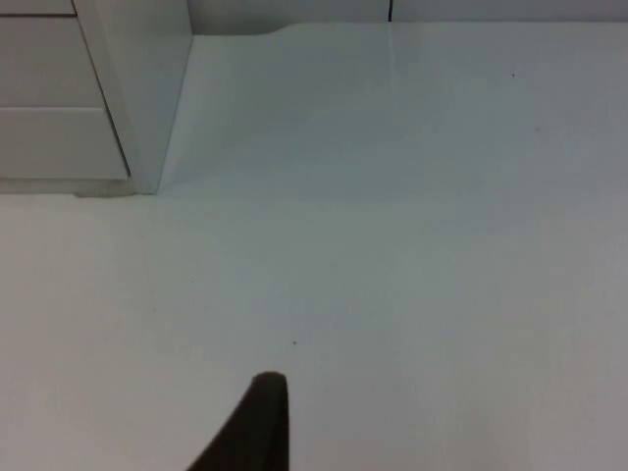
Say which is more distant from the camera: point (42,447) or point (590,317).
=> point (590,317)
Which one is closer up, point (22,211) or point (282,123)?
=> point (22,211)
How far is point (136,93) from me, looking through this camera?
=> approx. 48.7 centimetres
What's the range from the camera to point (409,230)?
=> approx. 51.6 centimetres
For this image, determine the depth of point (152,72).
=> approx. 53.4 centimetres
